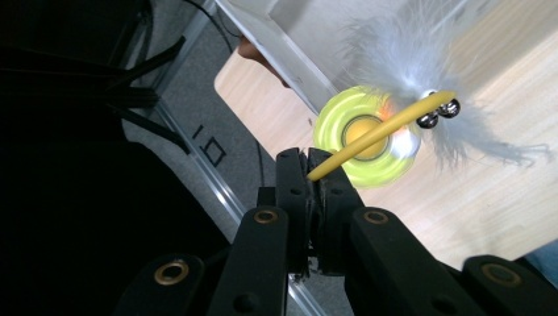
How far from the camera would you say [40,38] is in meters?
1.21

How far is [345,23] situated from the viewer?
486mm

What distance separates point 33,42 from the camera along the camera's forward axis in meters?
1.19

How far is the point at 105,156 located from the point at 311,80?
1188mm

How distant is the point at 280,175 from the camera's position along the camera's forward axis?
10.0 cm

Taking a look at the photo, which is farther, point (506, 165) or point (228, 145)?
point (228, 145)

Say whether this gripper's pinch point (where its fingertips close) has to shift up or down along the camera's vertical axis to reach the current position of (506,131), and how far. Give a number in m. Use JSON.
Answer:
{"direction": "up", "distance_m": 0.048}

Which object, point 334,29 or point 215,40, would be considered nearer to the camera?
point 334,29

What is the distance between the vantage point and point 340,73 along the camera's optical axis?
0.50 meters

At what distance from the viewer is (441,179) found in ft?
1.52

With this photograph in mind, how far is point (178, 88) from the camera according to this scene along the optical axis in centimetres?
150.3

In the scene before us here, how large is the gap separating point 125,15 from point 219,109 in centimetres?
68.5

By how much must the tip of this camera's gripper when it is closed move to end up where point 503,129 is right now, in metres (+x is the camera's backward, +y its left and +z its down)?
(-0.304, -0.321, -0.050)

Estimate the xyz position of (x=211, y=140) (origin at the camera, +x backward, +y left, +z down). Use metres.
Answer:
(-1.457, 0.346, -0.092)

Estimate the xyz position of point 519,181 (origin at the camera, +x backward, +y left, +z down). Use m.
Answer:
(-0.420, -0.356, 0.034)

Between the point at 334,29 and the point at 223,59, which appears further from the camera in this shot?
the point at 223,59

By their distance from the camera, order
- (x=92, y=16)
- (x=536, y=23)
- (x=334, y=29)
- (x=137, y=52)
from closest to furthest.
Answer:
(x=536, y=23) < (x=334, y=29) < (x=92, y=16) < (x=137, y=52)

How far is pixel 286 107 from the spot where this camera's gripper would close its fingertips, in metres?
0.46

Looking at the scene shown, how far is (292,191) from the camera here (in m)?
0.09

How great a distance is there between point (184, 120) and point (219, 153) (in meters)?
0.27

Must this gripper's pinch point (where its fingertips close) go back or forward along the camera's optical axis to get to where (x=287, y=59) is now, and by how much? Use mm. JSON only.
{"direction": "forward", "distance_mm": 304}

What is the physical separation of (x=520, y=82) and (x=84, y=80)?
1.48 meters

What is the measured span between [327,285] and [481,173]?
1032 millimetres

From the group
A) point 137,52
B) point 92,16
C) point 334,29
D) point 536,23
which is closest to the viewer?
point 536,23

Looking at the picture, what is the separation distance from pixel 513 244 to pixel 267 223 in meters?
0.53

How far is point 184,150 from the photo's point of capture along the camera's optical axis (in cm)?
153.7

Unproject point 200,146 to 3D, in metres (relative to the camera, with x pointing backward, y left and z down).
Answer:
(-1.497, 0.410, -0.060)
